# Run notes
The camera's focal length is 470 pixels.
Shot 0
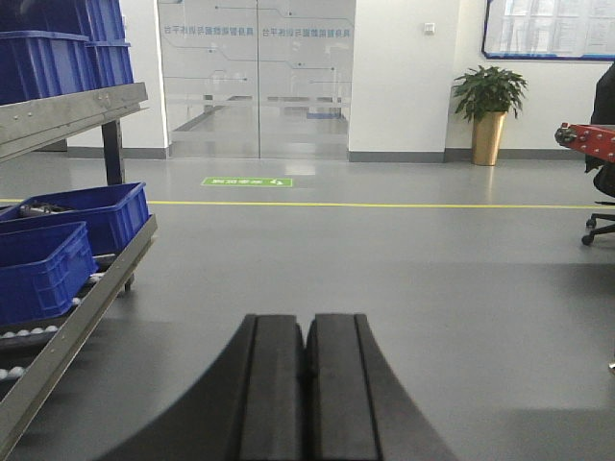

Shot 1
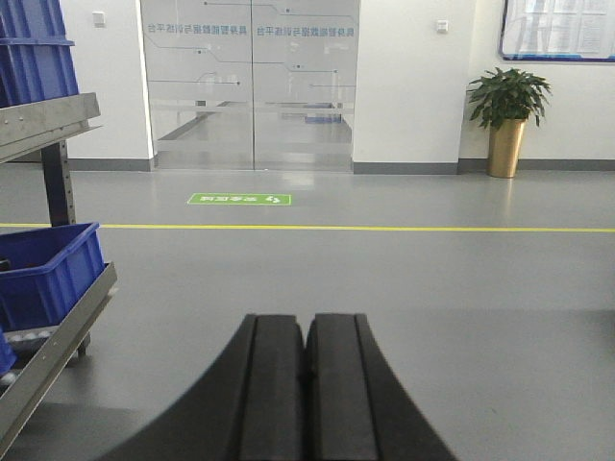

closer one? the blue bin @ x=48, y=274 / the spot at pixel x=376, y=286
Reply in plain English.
Between the blue bin @ x=48, y=274 and the spot at pixel x=376, y=286, the one closer to the camera is the blue bin @ x=48, y=274.
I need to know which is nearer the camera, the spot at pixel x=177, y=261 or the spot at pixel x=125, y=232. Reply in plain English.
Between the spot at pixel x=177, y=261 and the spot at pixel x=125, y=232, the one more in the foreground is the spot at pixel x=177, y=261.
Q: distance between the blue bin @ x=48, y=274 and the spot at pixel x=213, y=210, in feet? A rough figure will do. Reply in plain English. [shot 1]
The straight-line distance between the blue bin @ x=48, y=274 and the spot at pixel x=213, y=210 is 7 ft.
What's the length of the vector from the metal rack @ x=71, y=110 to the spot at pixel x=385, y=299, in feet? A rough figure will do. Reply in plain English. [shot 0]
The estimated distance from the spot at pixel x=385, y=299 to the metal rack @ x=71, y=110 is 5 ft.
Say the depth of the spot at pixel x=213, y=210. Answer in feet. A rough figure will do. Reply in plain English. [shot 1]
Judging by eye, the spot at pixel x=213, y=210 is 11 ft from the camera.
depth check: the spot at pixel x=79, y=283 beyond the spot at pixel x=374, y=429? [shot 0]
Yep.
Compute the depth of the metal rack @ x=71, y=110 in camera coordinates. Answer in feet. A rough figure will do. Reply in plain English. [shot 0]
In camera coordinates, the metal rack @ x=71, y=110 has a depth of 4 ft.
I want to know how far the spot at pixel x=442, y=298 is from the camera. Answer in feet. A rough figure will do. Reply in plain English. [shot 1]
The distance from the camera to the spot at pixel x=442, y=298 comes out to 7 ft.
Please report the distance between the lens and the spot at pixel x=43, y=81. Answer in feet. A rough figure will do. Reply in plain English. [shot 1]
The estimated depth of the spot at pixel x=43, y=81 from the camera is 4 ft.
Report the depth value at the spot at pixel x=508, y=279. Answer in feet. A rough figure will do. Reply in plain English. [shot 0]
The spot at pixel x=508, y=279 is at a depth of 7 ft.
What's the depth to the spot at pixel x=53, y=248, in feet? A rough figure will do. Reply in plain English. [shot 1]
The distance from the camera to the spot at pixel x=53, y=248 is 4 ft.
